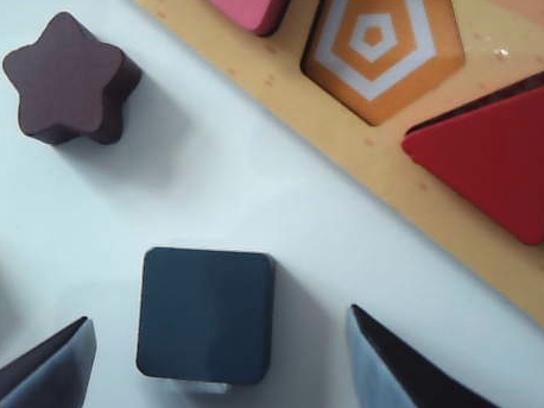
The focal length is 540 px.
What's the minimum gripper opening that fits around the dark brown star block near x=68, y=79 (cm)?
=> I'd say 3.5 centimeters.
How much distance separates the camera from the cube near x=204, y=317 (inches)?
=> Looks like 5.2 inches.
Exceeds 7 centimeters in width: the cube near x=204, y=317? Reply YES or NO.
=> NO
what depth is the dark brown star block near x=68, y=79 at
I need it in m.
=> Close to 0.141 meters.
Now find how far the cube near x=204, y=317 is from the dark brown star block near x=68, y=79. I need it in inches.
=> approx 2.8 inches
